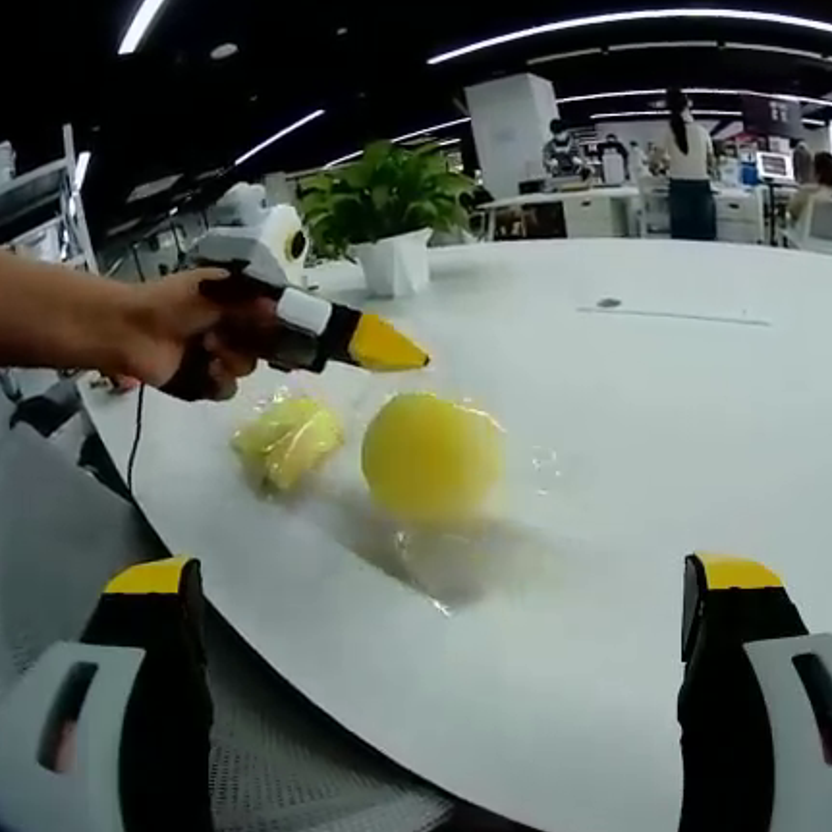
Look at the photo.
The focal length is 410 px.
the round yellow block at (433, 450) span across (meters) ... 0.087
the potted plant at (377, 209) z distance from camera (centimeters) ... 67.7
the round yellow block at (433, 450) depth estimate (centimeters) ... 23.6
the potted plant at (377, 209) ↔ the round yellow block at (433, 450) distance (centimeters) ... 57.5
